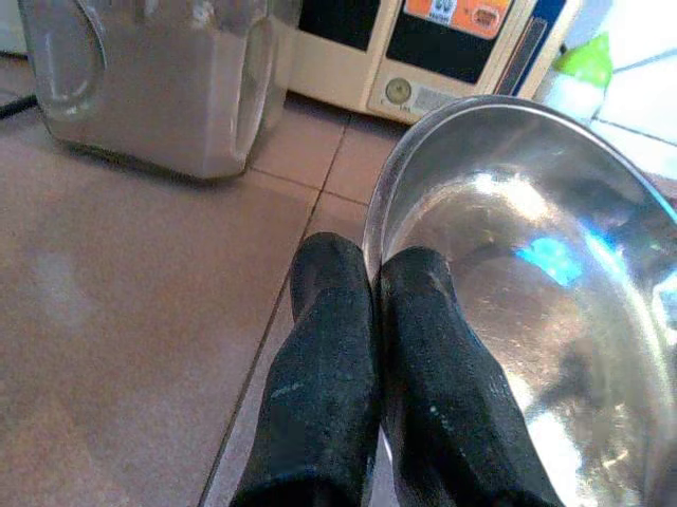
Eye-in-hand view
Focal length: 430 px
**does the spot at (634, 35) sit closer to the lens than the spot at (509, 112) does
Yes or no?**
no

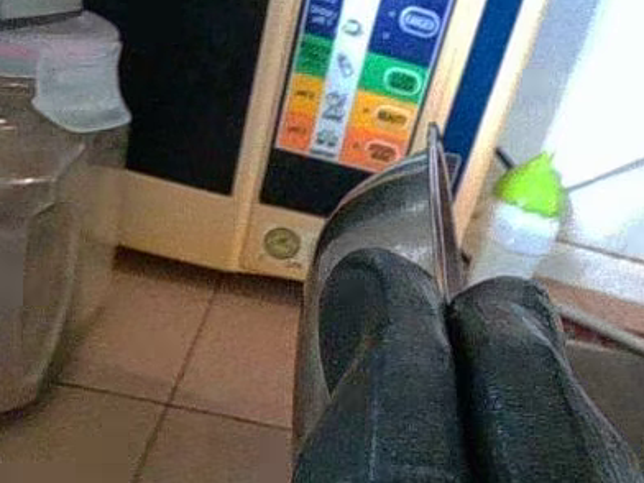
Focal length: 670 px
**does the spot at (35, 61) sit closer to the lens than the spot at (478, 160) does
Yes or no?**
yes

